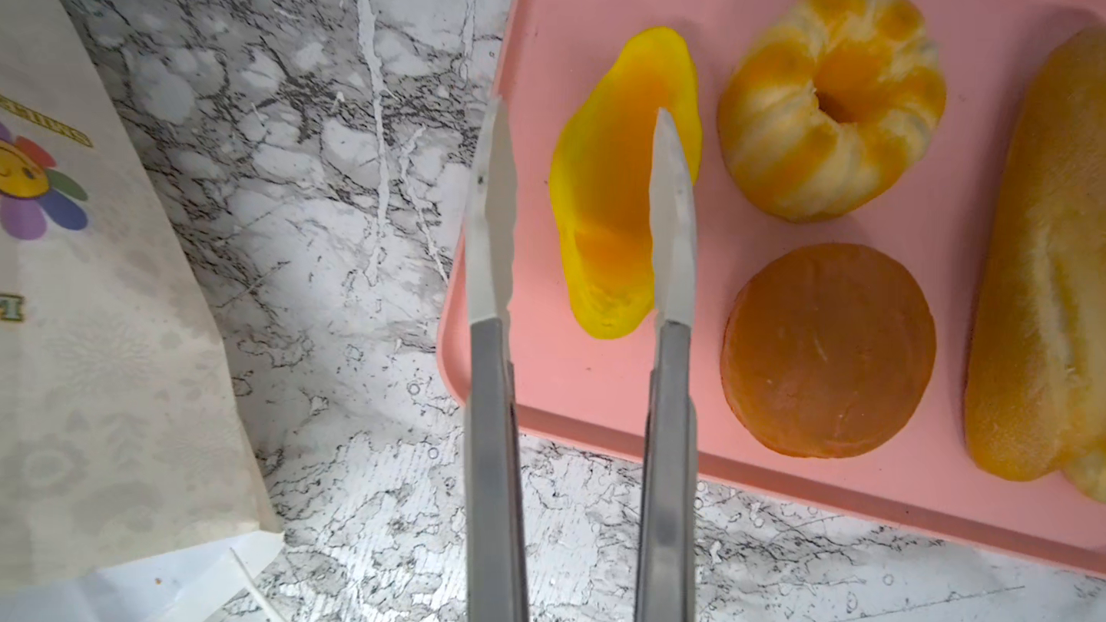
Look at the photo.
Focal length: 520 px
Question: Does the round brown bun at (826, 351) surpass 40 millimeters in width?
Answer: Yep

Question: Find the depth of the pink tray at (905, 500). (in mm) No need to be exact. Number only.
Answer: 265

Question: Report the depth value at the fake bread at (829, 100). (in mm) No need to be exact. Number only.
Answer: 229

Question: I'd like the distance from the camera to the round brown bun at (826, 351). (in mm) No need to be exact. Number only.
Answer: 213

Question: how far the long loaf at (1081, 252) from the round brown bun at (826, 351)
(in mm) No need to be exact. Number only.
Answer: 119

